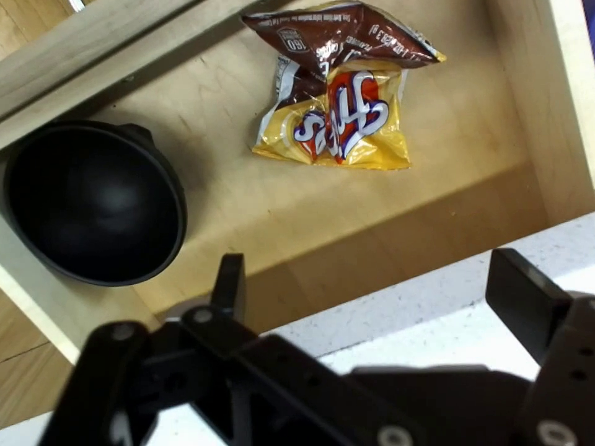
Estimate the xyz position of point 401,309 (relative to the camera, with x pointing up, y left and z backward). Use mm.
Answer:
(-40, -48, -211)

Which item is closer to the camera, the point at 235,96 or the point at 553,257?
the point at 553,257

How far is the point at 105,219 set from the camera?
0.331m

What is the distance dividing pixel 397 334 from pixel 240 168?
0.196m

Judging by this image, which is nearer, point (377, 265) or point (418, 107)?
point (418, 107)

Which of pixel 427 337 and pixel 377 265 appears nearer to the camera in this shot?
pixel 427 337

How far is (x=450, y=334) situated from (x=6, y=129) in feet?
0.815

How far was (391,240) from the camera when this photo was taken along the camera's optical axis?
370mm

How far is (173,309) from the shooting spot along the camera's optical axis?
15.88 inches

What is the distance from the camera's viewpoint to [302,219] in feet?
1.213

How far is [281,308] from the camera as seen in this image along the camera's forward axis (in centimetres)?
40.3

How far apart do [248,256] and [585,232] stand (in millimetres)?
247

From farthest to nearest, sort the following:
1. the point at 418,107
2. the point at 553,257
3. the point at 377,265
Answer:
the point at 377,265, the point at 418,107, the point at 553,257

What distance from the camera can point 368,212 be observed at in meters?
0.363

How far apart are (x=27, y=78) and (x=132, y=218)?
13.1 centimetres

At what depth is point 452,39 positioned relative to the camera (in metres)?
0.303

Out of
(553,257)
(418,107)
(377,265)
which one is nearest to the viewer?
(553,257)

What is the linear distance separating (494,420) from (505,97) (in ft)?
0.920

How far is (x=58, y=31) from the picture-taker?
206 mm

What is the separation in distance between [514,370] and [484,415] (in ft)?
0.494

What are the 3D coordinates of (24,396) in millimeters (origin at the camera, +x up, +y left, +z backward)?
(-165, 259, -422)

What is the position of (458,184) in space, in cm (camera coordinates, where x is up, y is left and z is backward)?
(2.9, -12.1, -34.6)

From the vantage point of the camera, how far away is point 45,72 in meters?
0.215
